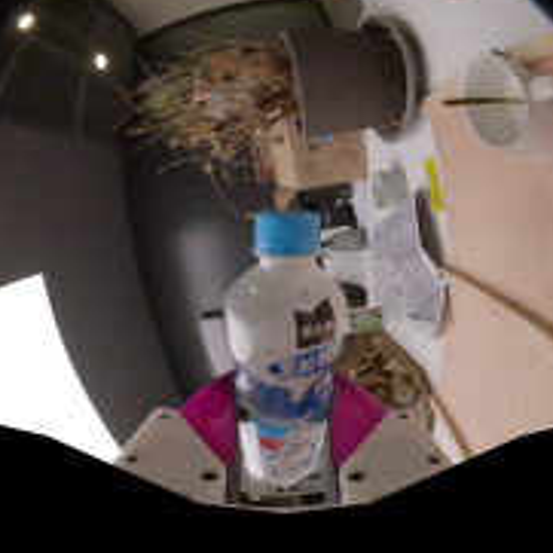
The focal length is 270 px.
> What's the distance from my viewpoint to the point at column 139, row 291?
266.2 centimeters.
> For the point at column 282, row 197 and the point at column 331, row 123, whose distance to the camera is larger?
The point at column 282, row 197.
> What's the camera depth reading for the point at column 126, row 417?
197.3 centimeters.
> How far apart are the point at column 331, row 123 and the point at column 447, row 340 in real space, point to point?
42.3 centimeters.
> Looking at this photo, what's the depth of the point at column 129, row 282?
250.5 centimeters.
